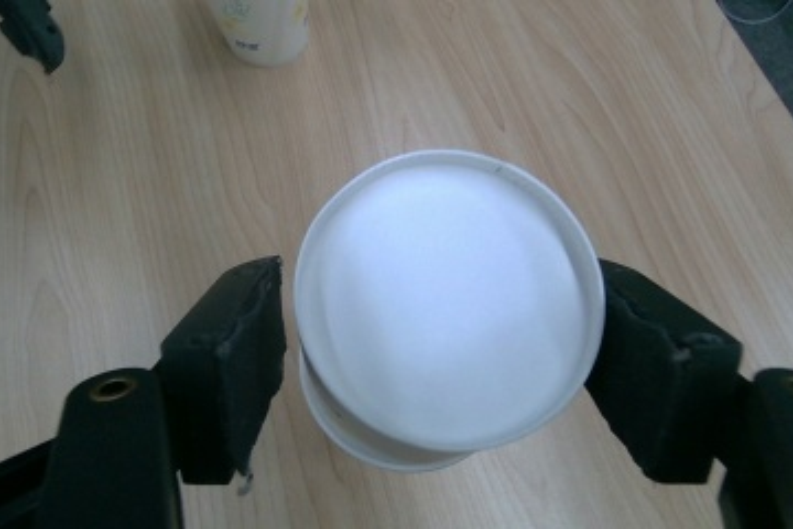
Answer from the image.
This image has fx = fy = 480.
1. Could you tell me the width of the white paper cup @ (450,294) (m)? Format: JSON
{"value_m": 0.053}
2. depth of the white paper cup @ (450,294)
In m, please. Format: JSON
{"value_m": 0.086}
